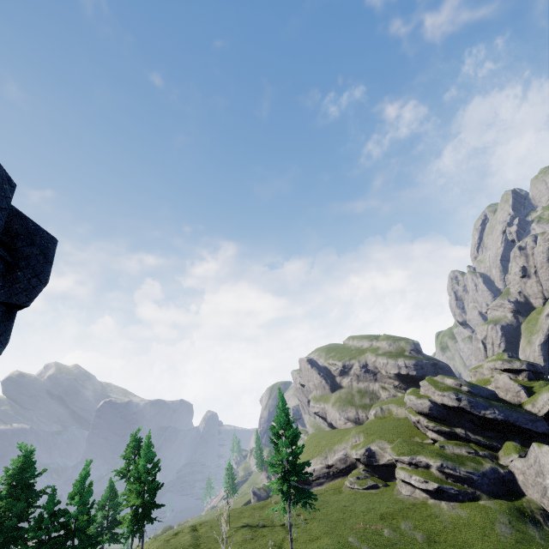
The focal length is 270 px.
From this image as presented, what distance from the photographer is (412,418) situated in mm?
48969

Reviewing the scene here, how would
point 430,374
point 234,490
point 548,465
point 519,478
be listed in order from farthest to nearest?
point 234,490
point 430,374
point 519,478
point 548,465

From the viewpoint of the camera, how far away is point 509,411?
42.2 m

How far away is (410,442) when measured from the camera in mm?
45531

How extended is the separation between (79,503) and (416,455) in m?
43.3

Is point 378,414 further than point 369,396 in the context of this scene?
No

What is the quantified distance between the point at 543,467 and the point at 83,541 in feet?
173

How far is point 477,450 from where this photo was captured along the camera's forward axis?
41500 millimetres

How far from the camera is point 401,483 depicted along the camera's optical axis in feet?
137

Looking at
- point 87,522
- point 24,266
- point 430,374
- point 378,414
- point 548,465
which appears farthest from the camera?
point 430,374

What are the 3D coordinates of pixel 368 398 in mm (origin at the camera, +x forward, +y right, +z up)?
(71312, 24402, -32202)

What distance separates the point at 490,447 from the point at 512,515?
1035cm

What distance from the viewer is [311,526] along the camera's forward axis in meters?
35.1

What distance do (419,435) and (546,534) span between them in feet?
62.1

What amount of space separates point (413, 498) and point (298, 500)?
23.6 m

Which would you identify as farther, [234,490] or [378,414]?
[234,490]

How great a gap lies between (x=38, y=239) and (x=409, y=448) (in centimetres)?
5363

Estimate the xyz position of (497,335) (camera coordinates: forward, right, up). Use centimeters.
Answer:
(7875, 6386, -1760)

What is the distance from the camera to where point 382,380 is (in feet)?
241

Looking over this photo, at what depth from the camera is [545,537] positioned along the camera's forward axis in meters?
30.4

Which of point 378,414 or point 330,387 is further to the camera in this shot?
point 330,387

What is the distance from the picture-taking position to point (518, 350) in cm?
7606

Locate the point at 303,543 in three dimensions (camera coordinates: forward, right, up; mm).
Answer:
(31875, 3337, -31228)
